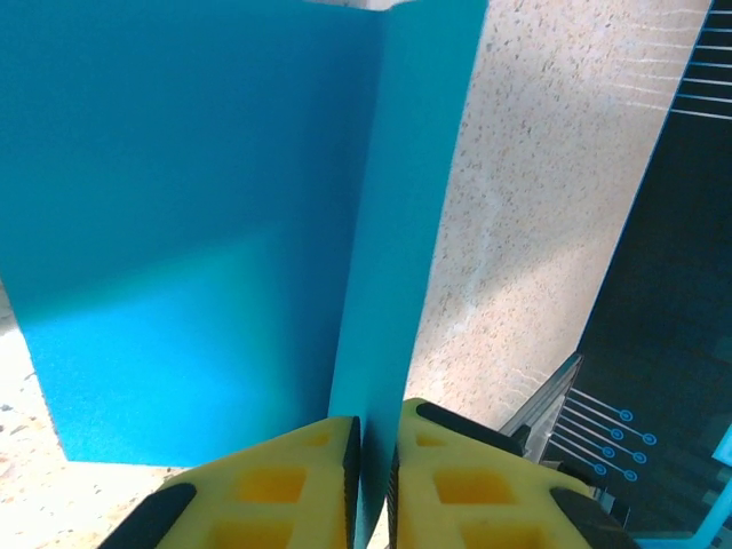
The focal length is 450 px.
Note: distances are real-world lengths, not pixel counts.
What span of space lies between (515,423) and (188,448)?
0.443 meters

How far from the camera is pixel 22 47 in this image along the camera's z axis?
74mm

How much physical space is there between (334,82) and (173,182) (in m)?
0.048

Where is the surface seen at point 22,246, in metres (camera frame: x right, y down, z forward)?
(-0.066, -0.005, 0.084)

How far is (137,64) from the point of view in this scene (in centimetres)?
8.5

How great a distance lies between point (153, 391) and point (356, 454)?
6.5cm

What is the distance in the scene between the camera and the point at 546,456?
0.766 m

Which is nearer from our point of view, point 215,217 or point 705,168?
point 215,217

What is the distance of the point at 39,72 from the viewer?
7.7 cm

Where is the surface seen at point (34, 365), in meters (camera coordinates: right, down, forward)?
(-0.071, 0.020, 0.094)

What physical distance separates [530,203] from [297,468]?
25.4cm

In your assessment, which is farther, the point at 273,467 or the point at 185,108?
the point at 185,108

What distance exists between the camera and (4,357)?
89 mm

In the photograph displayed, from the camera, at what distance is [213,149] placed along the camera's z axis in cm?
10.2

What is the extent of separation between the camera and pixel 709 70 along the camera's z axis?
0.538 m

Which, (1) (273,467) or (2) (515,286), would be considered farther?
(2) (515,286)

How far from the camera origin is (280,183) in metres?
0.117

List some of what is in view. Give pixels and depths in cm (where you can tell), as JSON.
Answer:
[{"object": "sheet", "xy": [196, 229], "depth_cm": 10.7}, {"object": "paper", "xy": [400, 206]}]
